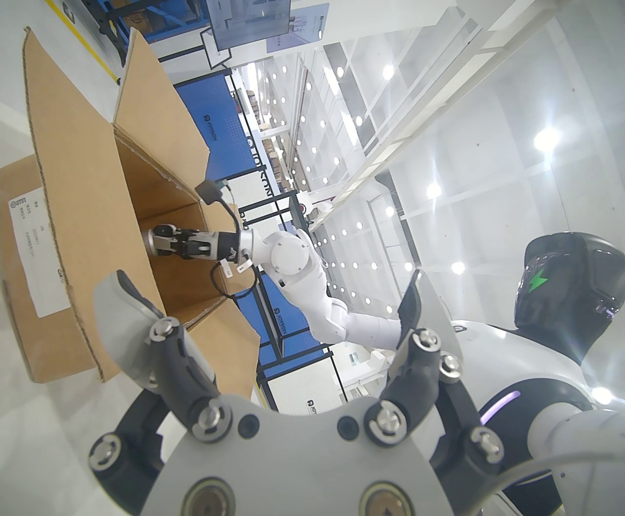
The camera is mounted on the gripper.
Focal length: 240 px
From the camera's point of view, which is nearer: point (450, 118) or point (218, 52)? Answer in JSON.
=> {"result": "point (218, 52)"}
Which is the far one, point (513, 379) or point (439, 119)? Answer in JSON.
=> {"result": "point (439, 119)"}
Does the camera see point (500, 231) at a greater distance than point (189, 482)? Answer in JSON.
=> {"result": true}
